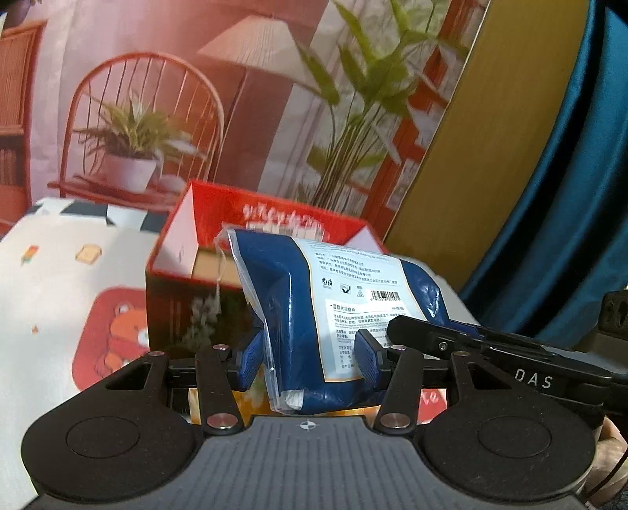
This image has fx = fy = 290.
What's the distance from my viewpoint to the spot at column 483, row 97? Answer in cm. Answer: Roughly 57.7 cm from the viewpoint.
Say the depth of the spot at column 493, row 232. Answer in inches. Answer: Estimated at 27.5 in.
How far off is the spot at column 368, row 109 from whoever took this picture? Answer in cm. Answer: Depth: 61.3 cm.
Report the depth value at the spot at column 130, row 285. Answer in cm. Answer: 35.6 cm from the camera.
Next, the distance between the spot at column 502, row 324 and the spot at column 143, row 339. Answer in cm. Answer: About 69.3 cm, straight-line.
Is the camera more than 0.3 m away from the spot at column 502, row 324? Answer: Yes
